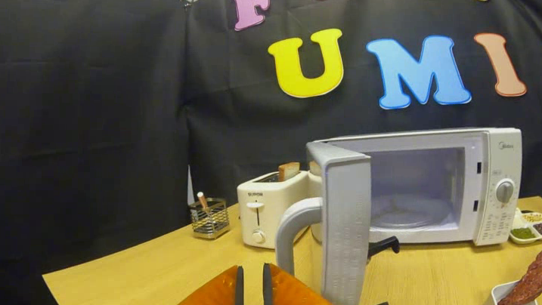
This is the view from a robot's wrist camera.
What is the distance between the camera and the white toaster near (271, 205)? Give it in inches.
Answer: Somewhere near 18.3 inches.
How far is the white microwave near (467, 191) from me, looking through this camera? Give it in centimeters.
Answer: Maybe 30.4 centimeters.
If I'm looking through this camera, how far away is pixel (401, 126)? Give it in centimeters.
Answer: Its depth is about 73.9 centimeters.
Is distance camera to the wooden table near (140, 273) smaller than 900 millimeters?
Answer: Yes.
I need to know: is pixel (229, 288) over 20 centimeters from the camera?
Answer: No.
